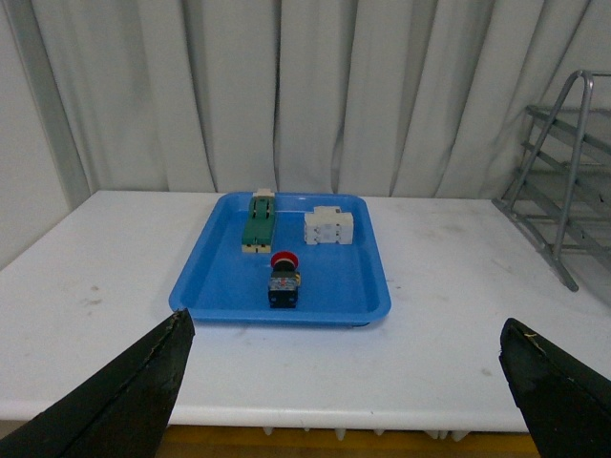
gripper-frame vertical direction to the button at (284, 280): down
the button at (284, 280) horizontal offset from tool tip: left: 1.4 inches
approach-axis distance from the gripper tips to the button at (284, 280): 12.1 inches
